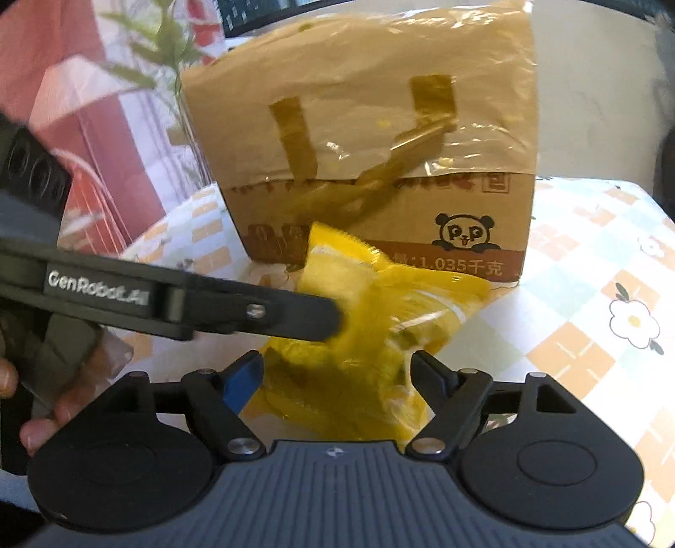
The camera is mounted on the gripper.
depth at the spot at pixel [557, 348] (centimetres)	19
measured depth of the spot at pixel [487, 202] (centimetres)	21
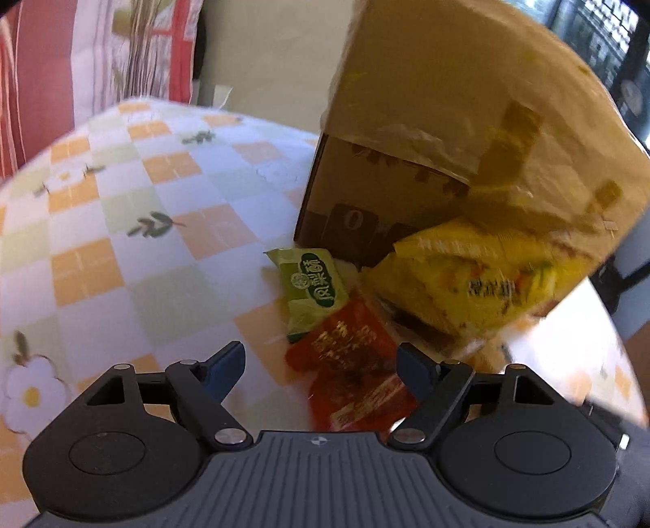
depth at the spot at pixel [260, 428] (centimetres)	15
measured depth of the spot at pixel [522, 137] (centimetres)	15
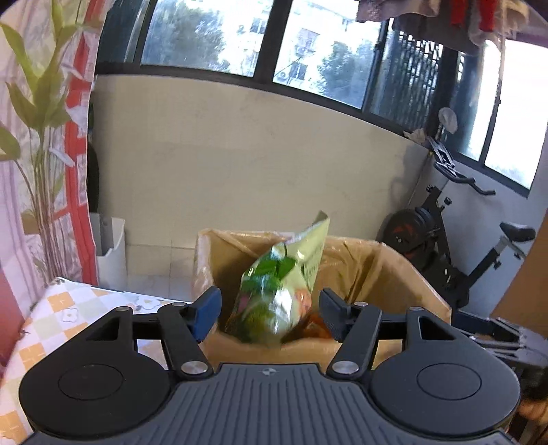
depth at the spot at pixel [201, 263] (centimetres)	27
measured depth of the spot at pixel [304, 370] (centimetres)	6
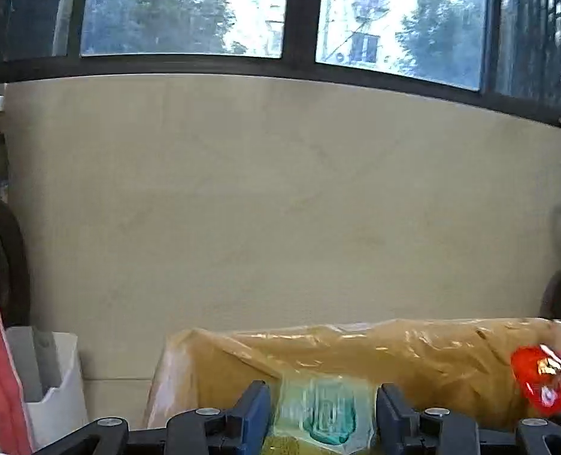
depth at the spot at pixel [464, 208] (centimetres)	147
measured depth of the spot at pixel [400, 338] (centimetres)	31
